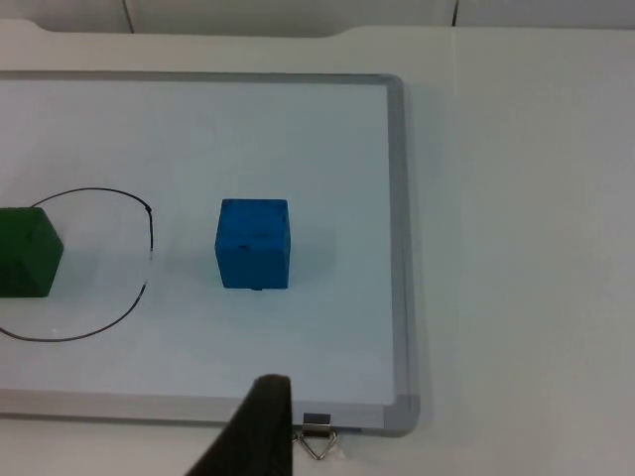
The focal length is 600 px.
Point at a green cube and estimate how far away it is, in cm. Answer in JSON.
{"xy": [32, 248], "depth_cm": 44.1}
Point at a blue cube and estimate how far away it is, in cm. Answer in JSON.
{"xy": [252, 233], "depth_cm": 42.8}
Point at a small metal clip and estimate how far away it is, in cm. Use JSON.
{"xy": [316, 426], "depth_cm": 38.9}
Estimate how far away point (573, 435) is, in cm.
38.8
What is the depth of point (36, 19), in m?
0.77
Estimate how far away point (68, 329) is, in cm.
44.9
